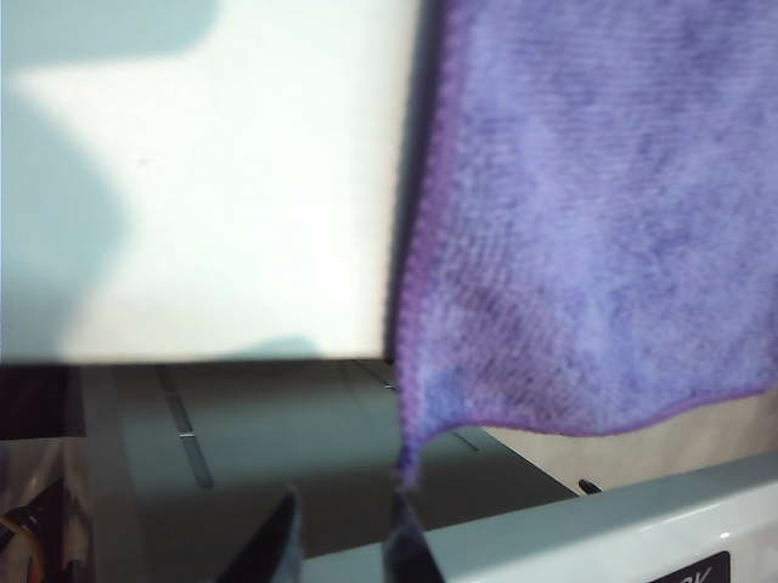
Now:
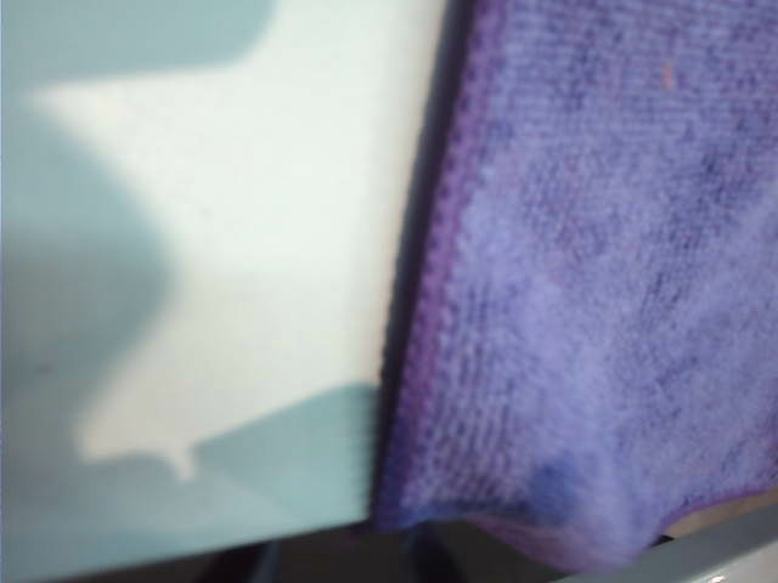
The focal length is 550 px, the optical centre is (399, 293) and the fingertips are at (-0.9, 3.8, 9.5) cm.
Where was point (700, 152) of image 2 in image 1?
[680, 17]
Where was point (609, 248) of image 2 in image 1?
[598, 99]
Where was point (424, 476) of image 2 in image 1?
[437, 290]
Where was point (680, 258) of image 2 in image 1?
[666, 121]
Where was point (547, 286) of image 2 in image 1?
[543, 128]
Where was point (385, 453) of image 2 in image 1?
[404, 269]
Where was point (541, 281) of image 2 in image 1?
[538, 122]
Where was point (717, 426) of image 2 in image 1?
[715, 313]
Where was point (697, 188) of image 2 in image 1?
[678, 53]
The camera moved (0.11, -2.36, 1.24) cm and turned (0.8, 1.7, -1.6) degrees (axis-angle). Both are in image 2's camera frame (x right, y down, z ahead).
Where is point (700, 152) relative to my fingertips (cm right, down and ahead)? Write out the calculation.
In image 1: (680, 17)
Lens distortion: small
With the camera's turn undone = (680, 17) rotated by (-0.8, -1.7, 1.6) degrees = (665, 38)
Shift in y = 38 - 152 = -114 px
Pixels from centre = 38 - 293 = -255 px
Depth = (focal length * move down - pixels from centre * move ahead) / shift = (550 * (-2.36) - (-255) * 1.24) / (-114) = (-1298 - (-316.2)) / (-114) = -981.8 / (-114) = 8.6 cm
Right of the camera = (x - centre x) * depth / focal length = (700 - 399) * 8.6 / 550 = 4.7 cm
Down from the camera = (y - centre y) * depth / focal length = (152 - 293) * 8.6 / 550 = -2.2 cm
Offset = (right, down, depth) - fingertips = (4.7, -2.2, 8.6) - (-0.9, 3.8, 9.5) = (5.6, -6.0, -0.9) cm
Between the fingers? no
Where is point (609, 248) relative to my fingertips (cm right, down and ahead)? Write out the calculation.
In image 1: (598, 99)
Lens distortion: small
With the camera's turn undone = (598, 99) rotated by (-0.8, -1.7, 1.6) degrees = (584, 115)
Shift in y = 115 - 248 = -133 px
Pixels from centre = 115 - 293 = -178 px
Depth = (focal length * move down - pixels from centre * move ahead) / shift = (550 * (-2.36) - (-178) * 1.24) / (-133) = (-1298 - (-220.72)) / (-133) = -1077.28 / (-133) = 8.1 cm
Right of the camera = (x - centre x) * depth / focal length = (609 - 399) * 8.1 / 550 = 3.1 cm
Down from the camera = (y - centre y) * depth / focal length = (248 - 293) * 8.1 / 550 = -0.7 cm
Offset = (right, down, depth) - fingertips = (3.1, -0.7, 8.1) - (-0.9, 3.8, 9.5) = (4.0, -4.5, -1.4) cm
Between the fingers? no
